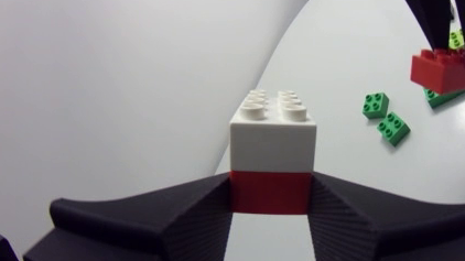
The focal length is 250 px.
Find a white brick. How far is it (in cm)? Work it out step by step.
Position in the image: (273, 138)
Edge pixels: (230, 130), (315, 132)
Size in the image = sqrt((315 - 230)^2 + (132 - 130)^2) = 85 px
Physical size: about 3.2 cm
Distance = focal length * physical size / size in the image = 250 * 3.2 / 85 = 9.4 cm
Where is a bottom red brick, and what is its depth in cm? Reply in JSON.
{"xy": [269, 193], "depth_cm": 9.7}
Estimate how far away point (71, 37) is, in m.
0.474
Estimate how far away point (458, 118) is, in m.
0.232
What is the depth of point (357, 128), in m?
0.362
